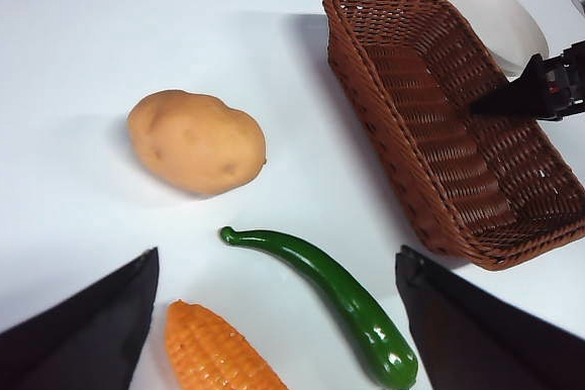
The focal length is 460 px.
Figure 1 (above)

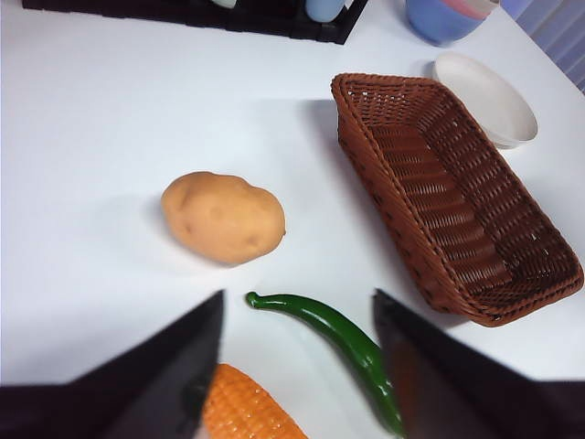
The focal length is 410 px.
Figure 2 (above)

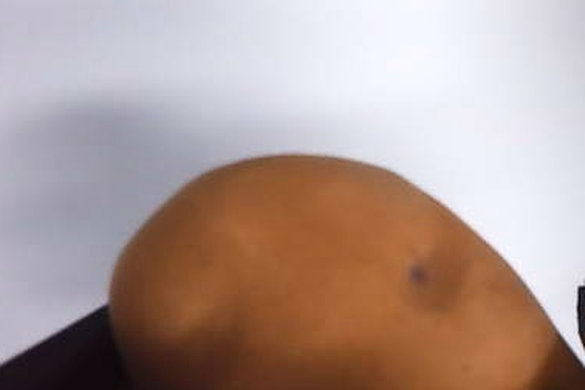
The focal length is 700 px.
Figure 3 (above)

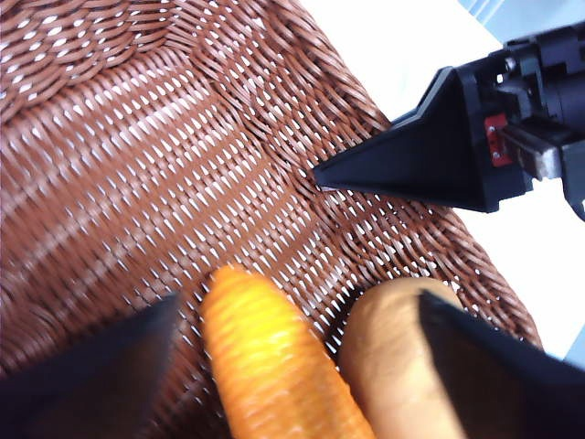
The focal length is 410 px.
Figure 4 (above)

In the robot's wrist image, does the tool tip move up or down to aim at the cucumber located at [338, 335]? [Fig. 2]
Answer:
down
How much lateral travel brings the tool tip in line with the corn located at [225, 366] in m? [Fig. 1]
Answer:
left 0.026 m
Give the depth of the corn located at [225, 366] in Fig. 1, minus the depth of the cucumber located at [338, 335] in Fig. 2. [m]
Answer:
-0.085 m
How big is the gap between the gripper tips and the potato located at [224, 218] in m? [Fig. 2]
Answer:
approximately 0.164 m
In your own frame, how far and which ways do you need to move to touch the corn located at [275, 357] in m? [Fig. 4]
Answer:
left 0.010 m; down 0.044 m; forward 0.028 m
